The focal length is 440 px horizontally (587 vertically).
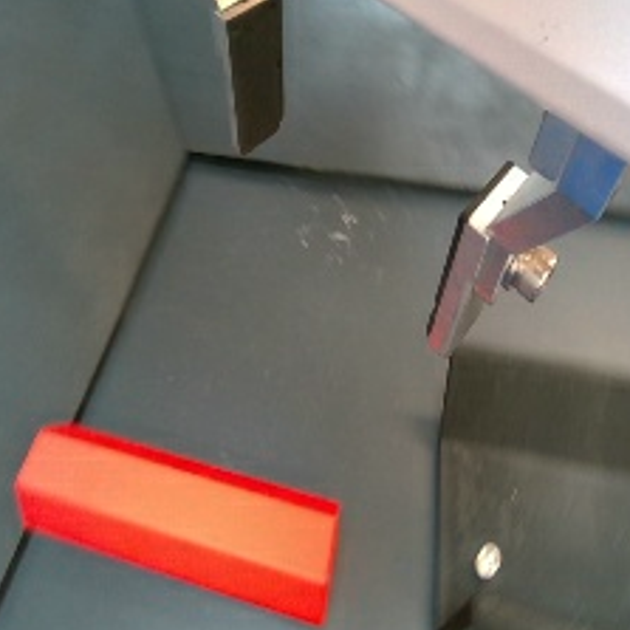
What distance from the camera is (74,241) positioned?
0.270m

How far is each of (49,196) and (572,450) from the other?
314 millimetres

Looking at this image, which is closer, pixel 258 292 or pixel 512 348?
pixel 512 348

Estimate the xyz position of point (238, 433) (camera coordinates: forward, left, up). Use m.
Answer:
(0.253, 0.043, -0.051)

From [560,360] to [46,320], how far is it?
302mm

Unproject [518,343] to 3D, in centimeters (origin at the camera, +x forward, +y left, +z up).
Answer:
(27.3, -12.5, -1.3)

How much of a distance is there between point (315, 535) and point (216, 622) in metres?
0.064

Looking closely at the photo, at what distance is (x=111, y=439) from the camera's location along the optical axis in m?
0.219

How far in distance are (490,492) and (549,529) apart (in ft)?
0.097

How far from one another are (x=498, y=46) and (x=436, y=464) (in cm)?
20.1

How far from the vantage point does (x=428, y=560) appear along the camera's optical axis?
220 mm

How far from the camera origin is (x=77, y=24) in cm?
29.6

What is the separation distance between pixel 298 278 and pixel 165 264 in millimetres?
94

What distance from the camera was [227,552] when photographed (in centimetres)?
19.1

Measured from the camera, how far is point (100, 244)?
28.1 cm

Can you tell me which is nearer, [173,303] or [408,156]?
[173,303]

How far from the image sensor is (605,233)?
309 mm

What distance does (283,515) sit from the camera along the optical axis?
0.196m

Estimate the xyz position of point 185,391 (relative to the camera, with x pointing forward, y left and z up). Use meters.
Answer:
(0.265, 0.078, -0.034)

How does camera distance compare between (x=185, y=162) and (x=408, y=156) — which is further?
(x=185, y=162)

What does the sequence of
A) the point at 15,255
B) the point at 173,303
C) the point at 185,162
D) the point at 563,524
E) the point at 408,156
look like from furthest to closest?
the point at 185,162
the point at 408,156
the point at 173,303
the point at 15,255
the point at 563,524

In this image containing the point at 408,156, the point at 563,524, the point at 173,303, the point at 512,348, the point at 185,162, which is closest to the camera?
the point at 563,524

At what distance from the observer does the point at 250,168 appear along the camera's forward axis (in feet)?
1.149
